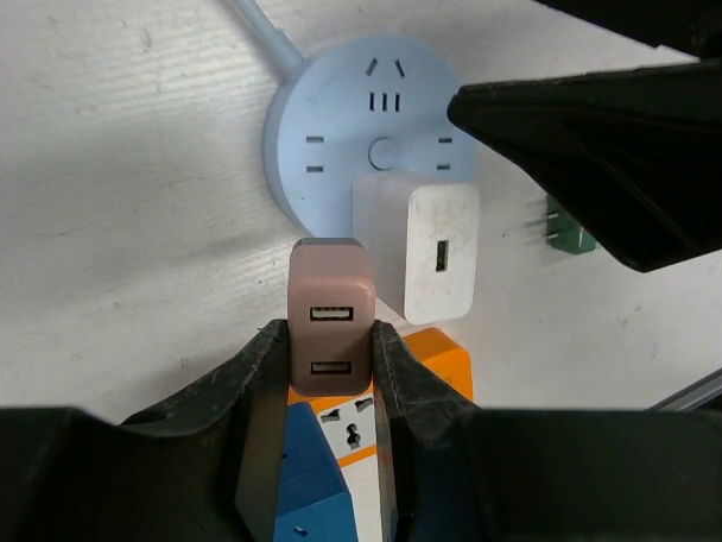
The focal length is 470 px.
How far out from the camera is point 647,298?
0.366 m

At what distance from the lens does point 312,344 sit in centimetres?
12.0

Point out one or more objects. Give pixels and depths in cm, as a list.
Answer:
- round pale-blue socket (359, 123): 21.0 cm
- pinkish-brown USB plug (331, 315): 13.7 cm
- white charger (424, 245): 17.4 cm

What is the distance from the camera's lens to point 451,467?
3.1 cm

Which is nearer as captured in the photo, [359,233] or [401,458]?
[401,458]

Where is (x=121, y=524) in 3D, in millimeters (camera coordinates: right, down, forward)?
(-15, 16, 29)

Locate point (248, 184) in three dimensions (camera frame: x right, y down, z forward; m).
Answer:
(-0.055, -0.042, 0.227)

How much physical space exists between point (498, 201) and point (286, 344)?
0.198m

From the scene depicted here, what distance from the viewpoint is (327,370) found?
0.136m

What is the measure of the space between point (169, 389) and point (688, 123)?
0.239 m

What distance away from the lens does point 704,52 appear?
0.163m

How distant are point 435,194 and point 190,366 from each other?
0.157 m

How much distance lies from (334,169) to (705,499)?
0.635 ft

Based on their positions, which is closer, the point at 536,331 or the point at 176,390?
the point at 176,390

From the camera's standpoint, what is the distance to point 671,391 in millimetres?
415

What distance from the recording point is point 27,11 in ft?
0.579

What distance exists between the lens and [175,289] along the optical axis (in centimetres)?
22.7

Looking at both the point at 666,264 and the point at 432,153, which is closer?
the point at 666,264
